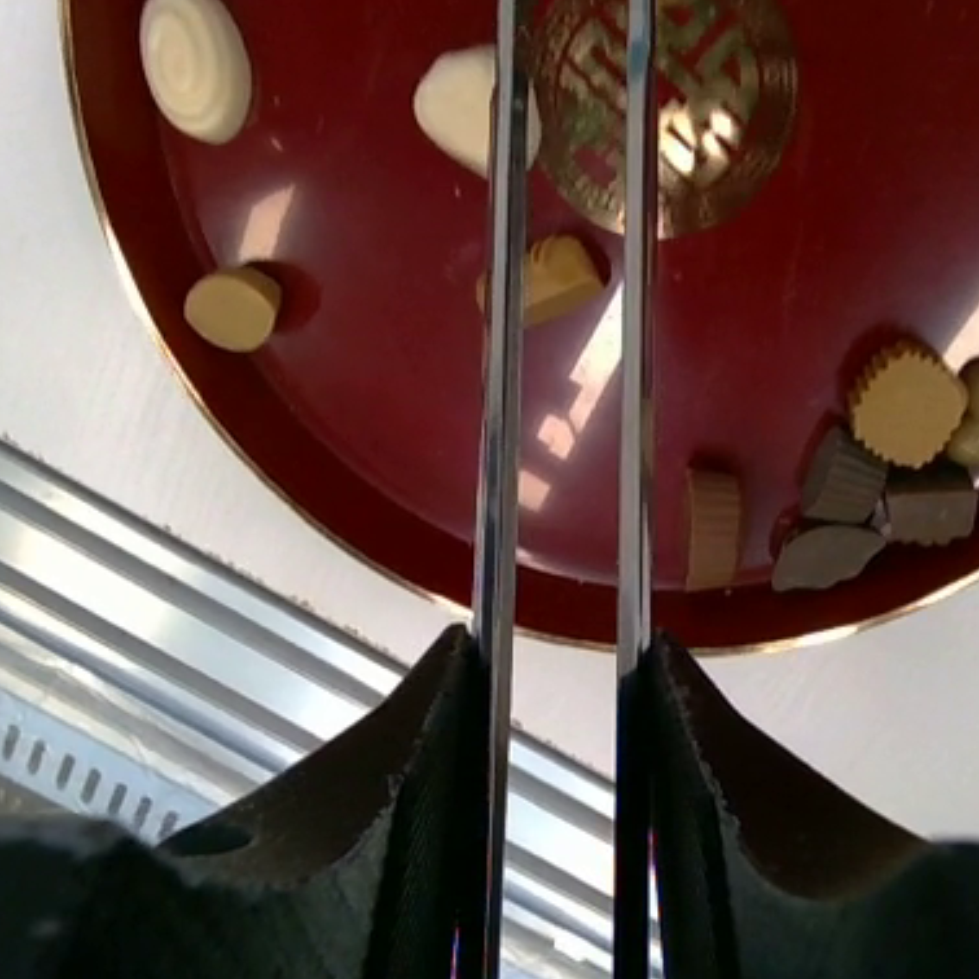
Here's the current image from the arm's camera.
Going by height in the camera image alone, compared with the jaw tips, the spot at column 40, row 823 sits lower.
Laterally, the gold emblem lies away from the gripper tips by 4cm right.
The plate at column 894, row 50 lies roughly 19cm from the fingertips.
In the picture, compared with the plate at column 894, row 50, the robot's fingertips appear lower.
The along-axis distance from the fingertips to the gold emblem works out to 17cm.
